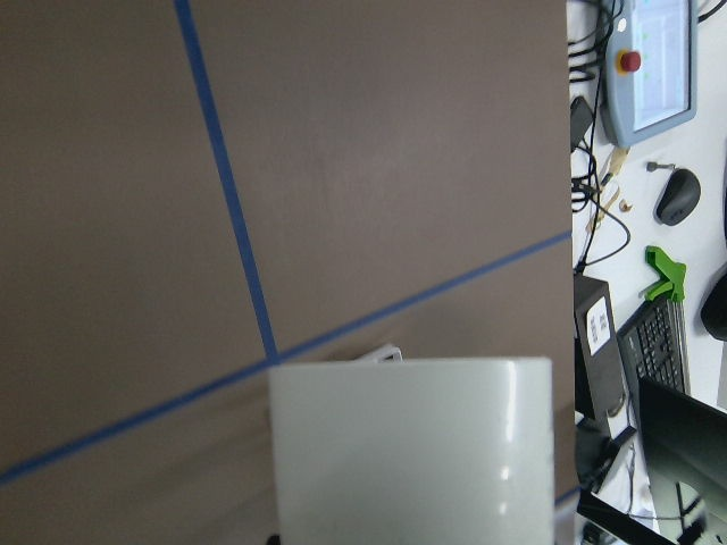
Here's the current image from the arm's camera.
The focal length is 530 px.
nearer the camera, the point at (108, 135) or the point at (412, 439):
The point at (412, 439)
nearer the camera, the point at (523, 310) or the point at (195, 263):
The point at (195, 263)
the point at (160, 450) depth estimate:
40.6cm
